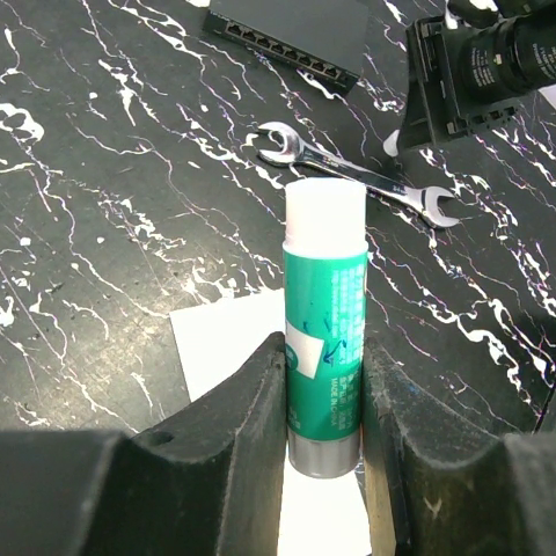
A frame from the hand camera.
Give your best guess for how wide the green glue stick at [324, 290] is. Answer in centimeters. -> 1.8 cm.
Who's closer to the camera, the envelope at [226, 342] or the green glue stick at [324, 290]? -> The green glue stick.
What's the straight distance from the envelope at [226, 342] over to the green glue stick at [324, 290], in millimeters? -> 296 mm.
